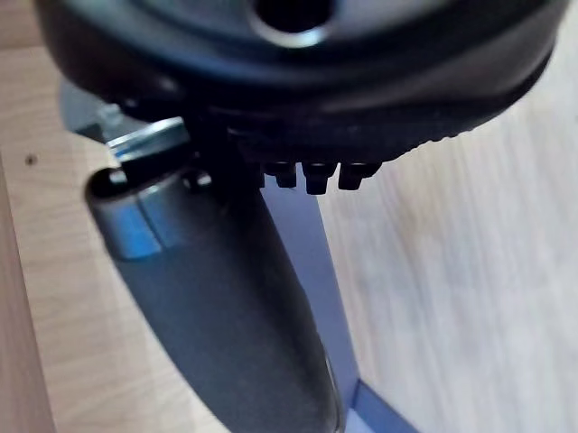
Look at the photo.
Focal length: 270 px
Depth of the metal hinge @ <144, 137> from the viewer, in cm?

Depth: 4.9 cm.

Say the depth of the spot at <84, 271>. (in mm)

About 343 mm from the camera.

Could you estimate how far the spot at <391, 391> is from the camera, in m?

Roughly 0.366 m from the viewpoint.

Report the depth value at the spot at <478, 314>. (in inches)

It's roughly 7.9 in from the lens.

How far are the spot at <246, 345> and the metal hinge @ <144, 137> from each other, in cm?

roughly 4.9 cm

